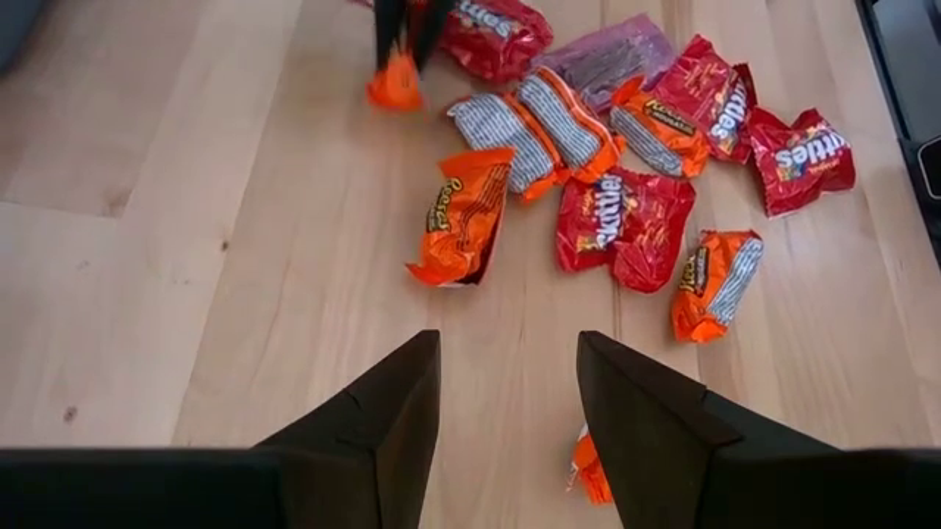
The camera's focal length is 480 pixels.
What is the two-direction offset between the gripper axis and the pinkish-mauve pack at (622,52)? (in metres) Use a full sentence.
To line the gripper up with the pinkish-mauve pack at (622,52) in its own frame, it should move 0.085 m to the right and 0.083 m up.
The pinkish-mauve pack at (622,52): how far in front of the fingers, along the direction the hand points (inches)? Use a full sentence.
Counting only the direction the gripper points, the pinkish-mauve pack at (622,52) is ahead of the jaw tips by 9.5 in.
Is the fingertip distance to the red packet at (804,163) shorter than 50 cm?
yes
